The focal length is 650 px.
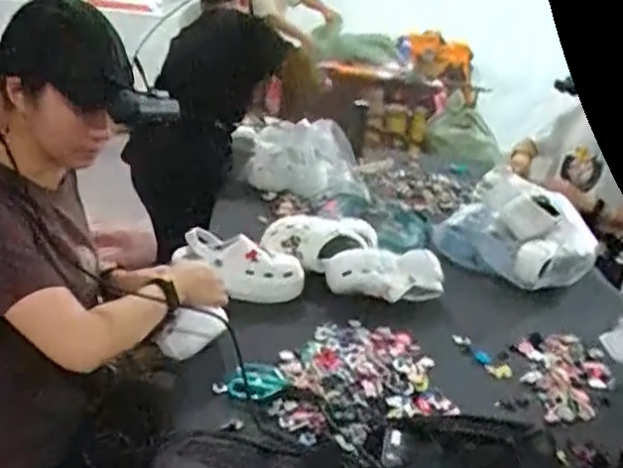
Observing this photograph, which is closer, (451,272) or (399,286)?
(399,286)

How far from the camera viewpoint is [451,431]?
87.0 cm

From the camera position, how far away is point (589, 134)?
6.375ft

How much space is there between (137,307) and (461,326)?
0.85 meters

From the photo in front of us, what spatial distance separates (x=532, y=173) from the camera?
81.18 inches

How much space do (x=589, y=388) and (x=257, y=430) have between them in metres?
0.59

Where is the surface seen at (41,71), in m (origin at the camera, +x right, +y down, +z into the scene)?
(-0.401, -0.241, 0.959)

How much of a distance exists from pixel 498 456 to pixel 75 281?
2.200 feet

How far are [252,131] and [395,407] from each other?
55.70 inches

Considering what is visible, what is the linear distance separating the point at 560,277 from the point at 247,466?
0.85m

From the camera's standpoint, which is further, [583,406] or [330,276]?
[330,276]

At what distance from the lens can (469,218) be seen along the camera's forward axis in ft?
5.15

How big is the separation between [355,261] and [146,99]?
56.5cm

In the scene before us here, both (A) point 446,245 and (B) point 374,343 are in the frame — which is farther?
(A) point 446,245

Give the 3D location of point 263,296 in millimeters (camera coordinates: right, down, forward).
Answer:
(-93, 122, 1251)

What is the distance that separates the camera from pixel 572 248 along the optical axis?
1.37 m

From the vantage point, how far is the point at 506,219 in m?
1.49

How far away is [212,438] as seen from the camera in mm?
869

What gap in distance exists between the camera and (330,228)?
53.39 inches

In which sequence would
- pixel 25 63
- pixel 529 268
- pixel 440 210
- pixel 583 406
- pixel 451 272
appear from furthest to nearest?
pixel 440 210 → pixel 451 272 → pixel 529 268 → pixel 583 406 → pixel 25 63

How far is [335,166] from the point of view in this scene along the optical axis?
1.85m

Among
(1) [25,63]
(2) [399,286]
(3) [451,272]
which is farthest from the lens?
(3) [451,272]

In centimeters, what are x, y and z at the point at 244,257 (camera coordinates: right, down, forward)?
(-12.9, 4.5, 124.9)
